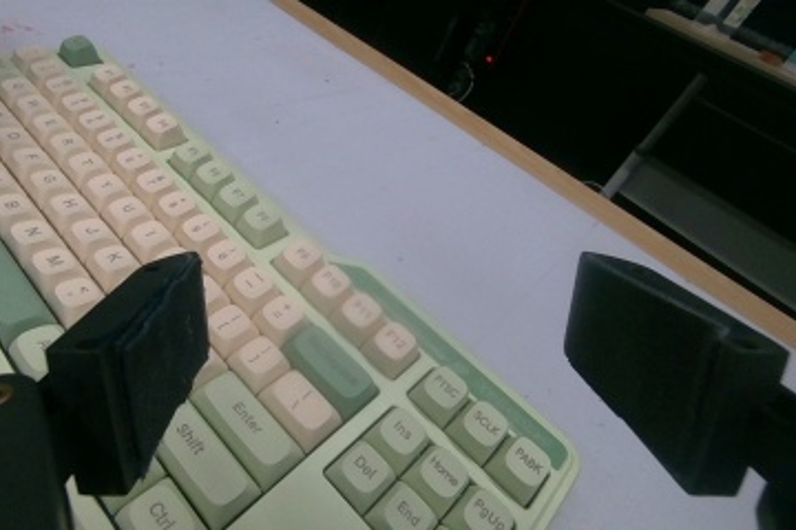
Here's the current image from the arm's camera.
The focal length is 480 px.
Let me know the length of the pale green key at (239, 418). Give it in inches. My estimate is 1.6 inches.
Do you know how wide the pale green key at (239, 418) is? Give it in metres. Best guess: 0.015 metres.
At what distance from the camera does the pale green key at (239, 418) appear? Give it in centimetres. Maybe 16.1 centimetres.
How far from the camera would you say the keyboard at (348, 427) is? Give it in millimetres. About 174 millimetres.
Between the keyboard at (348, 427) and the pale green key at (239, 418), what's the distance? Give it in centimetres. ~3.9 centimetres
